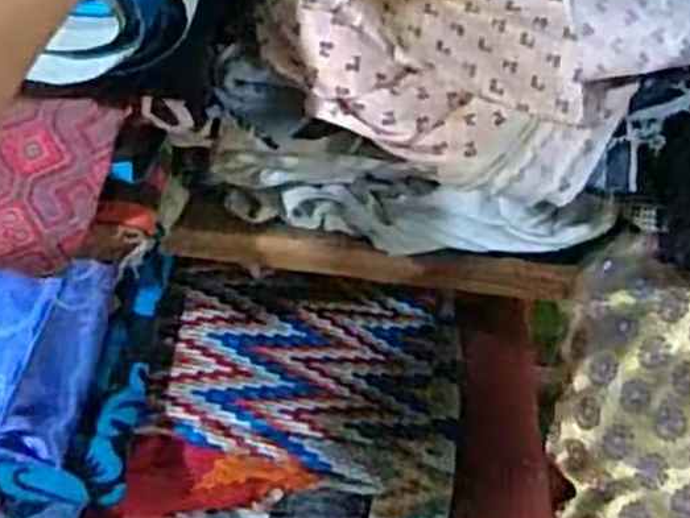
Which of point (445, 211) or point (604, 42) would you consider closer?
point (604, 42)

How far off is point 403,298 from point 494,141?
26.9cm

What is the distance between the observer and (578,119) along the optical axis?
405 mm

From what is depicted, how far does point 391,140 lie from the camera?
0.393 metres

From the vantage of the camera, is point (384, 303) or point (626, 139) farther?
point (384, 303)

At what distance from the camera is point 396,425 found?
0.608 metres

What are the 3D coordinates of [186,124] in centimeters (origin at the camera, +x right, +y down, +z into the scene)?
(-7.1, -6.1, 43.0)

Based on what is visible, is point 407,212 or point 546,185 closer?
point 546,185

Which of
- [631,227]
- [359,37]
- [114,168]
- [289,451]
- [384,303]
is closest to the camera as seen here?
[359,37]

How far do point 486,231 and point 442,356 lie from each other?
166mm

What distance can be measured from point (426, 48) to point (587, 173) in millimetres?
91

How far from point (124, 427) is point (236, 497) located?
88mm

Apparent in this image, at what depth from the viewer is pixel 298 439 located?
578 millimetres

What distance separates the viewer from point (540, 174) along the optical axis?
0.408 meters

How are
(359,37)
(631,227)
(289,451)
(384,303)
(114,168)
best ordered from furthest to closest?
1. (384,303)
2. (289,451)
3. (631,227)
4. (114,168)
5. (359,37)

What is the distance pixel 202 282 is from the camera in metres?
0.621

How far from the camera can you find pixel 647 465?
0.442 m

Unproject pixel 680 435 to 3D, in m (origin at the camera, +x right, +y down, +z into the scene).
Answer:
(0.152, 0.080, 0.443)

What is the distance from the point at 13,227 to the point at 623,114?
27.4cm

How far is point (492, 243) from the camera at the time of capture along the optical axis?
0.504 metres

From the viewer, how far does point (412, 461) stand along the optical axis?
0.611 metres

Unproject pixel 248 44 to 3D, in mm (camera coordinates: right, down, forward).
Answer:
(-41, -92, 406)

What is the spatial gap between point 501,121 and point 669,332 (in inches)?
5.47
